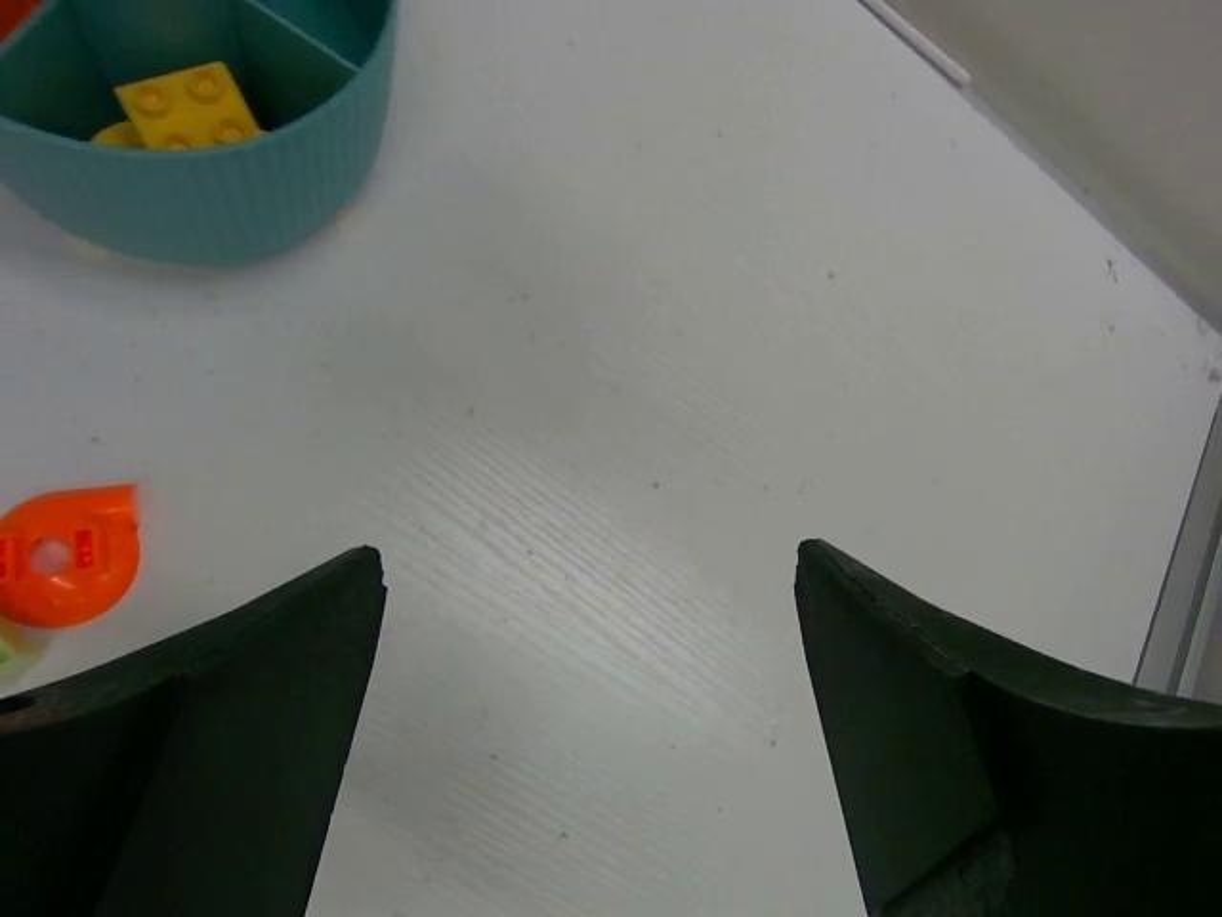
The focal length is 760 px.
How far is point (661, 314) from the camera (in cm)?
35.4
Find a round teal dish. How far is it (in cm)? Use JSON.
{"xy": [312, 62], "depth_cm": 22.9}
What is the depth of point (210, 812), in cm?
8.6
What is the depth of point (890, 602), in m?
0.107
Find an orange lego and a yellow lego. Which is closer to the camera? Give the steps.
Orange lego: at (69, 545), depth: about 25.2 cm
Yellow lego: at (184, 109), depth: about 22.5 cm
Comparison: 22.5 < 25.2
Closer: yellow lego
